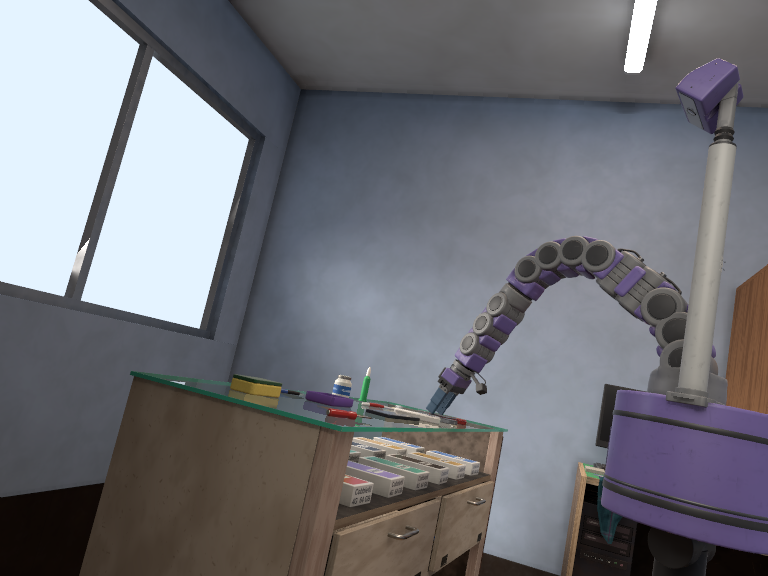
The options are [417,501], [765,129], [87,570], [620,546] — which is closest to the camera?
[87,570]

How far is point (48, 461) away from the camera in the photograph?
2070 mm

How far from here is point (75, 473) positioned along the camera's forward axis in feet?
7.197

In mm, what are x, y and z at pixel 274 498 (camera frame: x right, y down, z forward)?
(-180, 346, 949)

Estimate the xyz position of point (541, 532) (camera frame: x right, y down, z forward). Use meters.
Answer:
(0.673, 1.044, 2.465)

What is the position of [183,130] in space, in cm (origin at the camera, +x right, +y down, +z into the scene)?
(-89.6, -70.4, 258.0)

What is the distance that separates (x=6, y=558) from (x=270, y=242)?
5.921 ft

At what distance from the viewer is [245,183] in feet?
9.839

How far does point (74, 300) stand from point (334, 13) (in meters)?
1.609

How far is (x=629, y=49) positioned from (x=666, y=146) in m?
0.584

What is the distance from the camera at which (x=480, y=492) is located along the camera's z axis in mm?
1831

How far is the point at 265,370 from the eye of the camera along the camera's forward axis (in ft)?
9.890

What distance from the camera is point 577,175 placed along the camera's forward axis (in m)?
2.739

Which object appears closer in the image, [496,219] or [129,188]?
[129,188]

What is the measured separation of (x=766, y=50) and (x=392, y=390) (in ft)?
6.806

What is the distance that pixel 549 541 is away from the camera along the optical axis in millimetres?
2449

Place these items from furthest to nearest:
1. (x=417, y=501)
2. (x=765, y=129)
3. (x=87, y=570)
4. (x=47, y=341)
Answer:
(x=765, y=129) → (x=47, y=341) → (x=417, y=501) → (x=87, y=570)

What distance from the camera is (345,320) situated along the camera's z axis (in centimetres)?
293.9

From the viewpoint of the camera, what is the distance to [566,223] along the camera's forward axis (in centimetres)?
270.7

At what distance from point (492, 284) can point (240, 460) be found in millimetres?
1945

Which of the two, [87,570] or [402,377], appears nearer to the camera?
[87,570]

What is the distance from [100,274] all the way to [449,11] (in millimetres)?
1754

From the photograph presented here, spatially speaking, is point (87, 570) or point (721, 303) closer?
point (87, 570)
